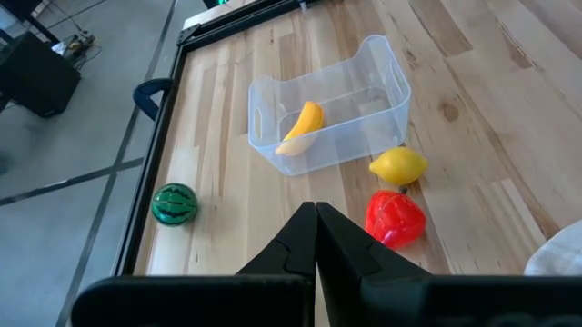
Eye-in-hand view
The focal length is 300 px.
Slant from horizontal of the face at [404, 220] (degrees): 15
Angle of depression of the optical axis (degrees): 50
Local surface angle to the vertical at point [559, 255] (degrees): 90
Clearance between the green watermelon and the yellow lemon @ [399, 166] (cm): 24.7
